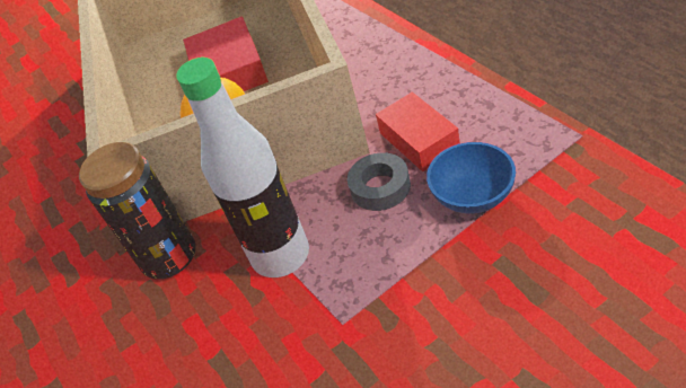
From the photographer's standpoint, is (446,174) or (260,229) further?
(446,174)

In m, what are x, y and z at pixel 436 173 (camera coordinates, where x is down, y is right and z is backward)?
(-0.020, 0.089, -0.696)

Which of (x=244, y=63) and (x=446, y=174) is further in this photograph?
(x=244, y=63)

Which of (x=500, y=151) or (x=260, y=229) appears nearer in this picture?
(x=260, y=229)

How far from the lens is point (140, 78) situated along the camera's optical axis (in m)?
0.934

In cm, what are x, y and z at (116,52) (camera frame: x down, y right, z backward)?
(-18.6, -29.6, -92.5)

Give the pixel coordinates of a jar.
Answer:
(138,210)

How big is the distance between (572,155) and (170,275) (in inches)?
15.99

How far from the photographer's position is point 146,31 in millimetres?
990

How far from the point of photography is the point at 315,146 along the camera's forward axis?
731 millimetres

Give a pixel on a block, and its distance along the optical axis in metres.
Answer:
[416, 130], 0.727 metres

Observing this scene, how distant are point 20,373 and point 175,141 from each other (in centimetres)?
26.9

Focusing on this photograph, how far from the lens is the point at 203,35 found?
0.903 m

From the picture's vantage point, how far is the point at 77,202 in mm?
809

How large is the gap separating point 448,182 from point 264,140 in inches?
7.97

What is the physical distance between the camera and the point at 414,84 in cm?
81.6

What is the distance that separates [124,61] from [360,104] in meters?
0.355

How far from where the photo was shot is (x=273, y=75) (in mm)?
877

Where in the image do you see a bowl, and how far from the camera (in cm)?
[472,177], 70.4 cm

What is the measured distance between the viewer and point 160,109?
881 millimetres
